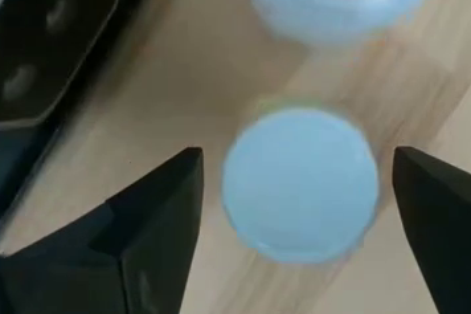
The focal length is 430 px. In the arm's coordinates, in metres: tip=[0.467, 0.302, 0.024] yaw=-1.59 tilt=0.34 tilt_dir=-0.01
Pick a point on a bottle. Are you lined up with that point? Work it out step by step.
Bottle: pixel (300, 184)
Going straight down, the gripper lands at: (294, 175)
Gap right in the image ~ -0.002 m
Gap up in the image ~ 0.005 m (measured in the arm's xy plane; from this camera angle, the point appears below the landing spot)
Image right, in the arm's axes = (cos(yaw), sin(yaw)) = (cos(-1.59), sin(-1.59)) = (-0.019, -1.000)
Image up, in the arm's axes = (-sin(yaw), cos(yaw)) = (1.000, -0.019)
Move = gap right * image right + gap up * image up = -0.002 * (-0.019, -1.000) + 0.005 * (1.000, -0.019) = (0.005, 0.002) m
New position = tip + move = (0.467, 0.302) + (0.005, 0.002) = (0.472, 0.304) m
Length of the move = sqrt(0.005**2 + 0.002**2) = 0.005 m
Lined up (within 0.02 m)? 0.005 < 0.02, so yes
